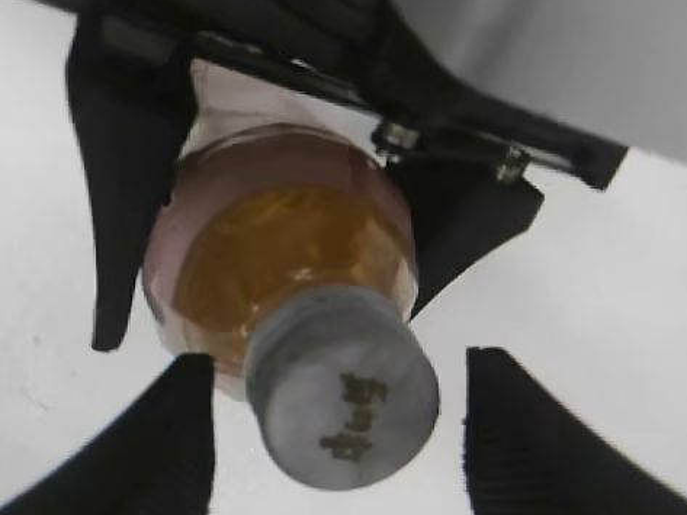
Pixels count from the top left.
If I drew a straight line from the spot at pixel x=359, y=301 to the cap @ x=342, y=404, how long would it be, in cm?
1.7 centimeters
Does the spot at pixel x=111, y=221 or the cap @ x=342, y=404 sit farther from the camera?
the spot at pixel x=111, y=221
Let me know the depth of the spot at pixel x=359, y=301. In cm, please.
11.4 centimeters
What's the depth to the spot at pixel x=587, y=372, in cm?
39.7 centimeters
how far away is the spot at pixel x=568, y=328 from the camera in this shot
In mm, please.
384 millimeters
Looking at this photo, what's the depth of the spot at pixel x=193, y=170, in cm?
14.6 centimeters
